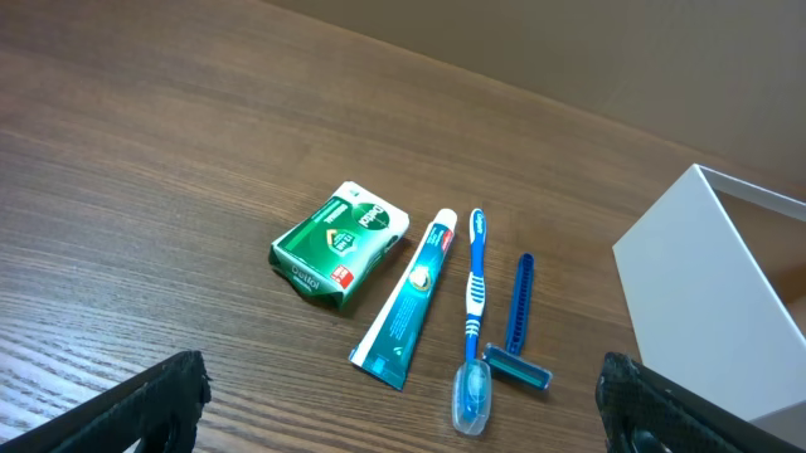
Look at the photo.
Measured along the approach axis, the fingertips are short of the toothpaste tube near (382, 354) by 11 centimeters.
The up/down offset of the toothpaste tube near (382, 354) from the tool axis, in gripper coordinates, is 10 centimeters down.
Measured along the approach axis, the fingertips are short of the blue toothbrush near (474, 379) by 10 centimeters.
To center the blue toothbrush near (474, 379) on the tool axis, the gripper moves 4 centimeters to the right and 11 centimeters down.
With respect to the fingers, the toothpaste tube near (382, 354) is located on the left.
